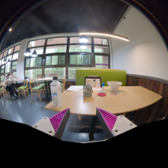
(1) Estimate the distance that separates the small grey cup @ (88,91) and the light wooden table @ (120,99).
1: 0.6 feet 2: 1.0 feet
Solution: 2
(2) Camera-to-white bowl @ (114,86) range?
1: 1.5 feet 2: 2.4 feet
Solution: 2
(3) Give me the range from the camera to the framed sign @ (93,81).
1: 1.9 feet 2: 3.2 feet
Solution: 2
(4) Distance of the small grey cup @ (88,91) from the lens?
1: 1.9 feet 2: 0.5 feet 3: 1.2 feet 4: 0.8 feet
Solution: 1
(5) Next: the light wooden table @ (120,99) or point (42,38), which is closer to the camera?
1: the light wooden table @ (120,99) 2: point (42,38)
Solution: 1
